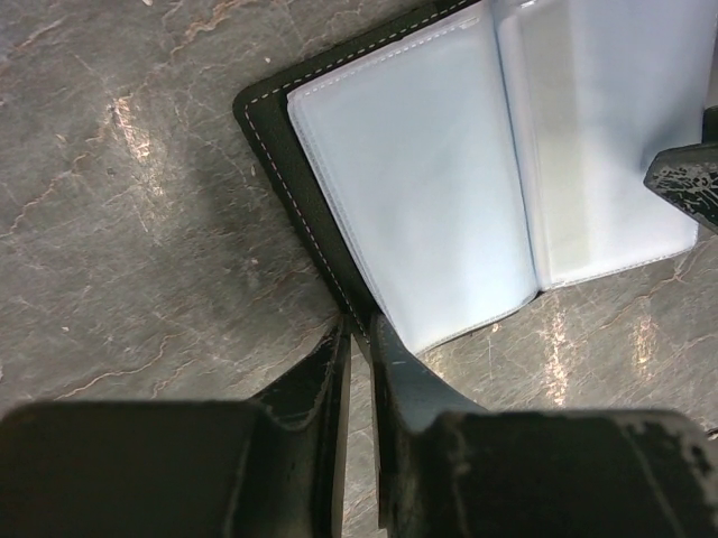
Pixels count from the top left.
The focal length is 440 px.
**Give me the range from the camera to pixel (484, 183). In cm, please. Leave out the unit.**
13.2

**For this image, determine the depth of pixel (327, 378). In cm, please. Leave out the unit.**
9.1

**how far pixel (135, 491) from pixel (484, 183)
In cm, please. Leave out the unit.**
12.2

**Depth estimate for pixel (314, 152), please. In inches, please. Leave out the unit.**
4.6

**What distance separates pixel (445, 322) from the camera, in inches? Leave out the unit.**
6.0

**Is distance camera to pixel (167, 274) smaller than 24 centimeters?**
Yes

